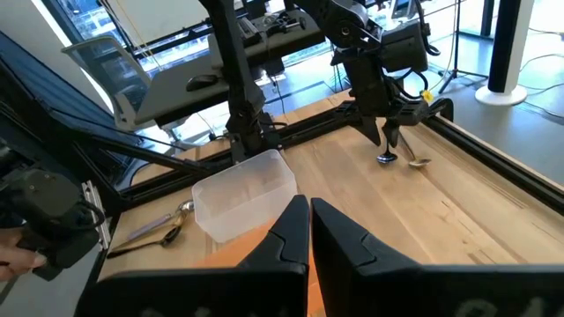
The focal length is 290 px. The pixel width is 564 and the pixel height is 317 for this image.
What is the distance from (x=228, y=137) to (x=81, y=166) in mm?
354

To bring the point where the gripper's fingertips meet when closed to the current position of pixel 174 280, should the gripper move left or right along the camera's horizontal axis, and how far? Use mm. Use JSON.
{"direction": "left", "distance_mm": 24}

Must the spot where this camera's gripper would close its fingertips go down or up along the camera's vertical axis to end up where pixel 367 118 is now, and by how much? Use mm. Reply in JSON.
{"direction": "up", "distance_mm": 96}

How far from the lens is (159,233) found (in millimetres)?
581

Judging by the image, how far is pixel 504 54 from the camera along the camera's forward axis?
183.4cm

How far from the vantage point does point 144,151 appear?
2.038ft

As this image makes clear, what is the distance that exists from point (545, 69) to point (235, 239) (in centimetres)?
274.0

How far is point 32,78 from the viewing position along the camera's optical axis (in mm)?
2358

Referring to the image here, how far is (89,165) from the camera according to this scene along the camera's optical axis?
60.1 cm

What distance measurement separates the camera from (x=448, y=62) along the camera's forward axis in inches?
103.09

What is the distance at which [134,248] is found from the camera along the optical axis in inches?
22.33

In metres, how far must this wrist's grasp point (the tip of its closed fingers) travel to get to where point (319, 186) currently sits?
0.459

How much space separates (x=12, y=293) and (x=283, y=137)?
7.155ft

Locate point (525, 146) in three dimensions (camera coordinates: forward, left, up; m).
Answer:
(1.605, -1.356, 0.065)

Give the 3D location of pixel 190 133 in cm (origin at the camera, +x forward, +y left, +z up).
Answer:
(278.0, 94.4, 24.1)

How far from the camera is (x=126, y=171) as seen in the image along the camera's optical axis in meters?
2.668

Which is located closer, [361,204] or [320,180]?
[361,204]

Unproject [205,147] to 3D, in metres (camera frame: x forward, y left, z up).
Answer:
(0.824, 0.236, 0.031)

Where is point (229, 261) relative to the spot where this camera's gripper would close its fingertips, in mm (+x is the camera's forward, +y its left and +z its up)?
(299, 94, -130)

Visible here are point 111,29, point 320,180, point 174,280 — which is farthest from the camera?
point 111,29

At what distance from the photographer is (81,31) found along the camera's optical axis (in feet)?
9.492

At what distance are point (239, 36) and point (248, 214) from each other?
0.332 meters

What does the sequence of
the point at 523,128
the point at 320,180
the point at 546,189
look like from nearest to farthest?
the point at 546,189 < the point at 320,180 < the point at 523,128

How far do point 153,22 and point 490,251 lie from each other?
10.297 feet

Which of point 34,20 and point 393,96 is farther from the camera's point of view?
point 34,20

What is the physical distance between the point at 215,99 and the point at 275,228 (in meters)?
0.991
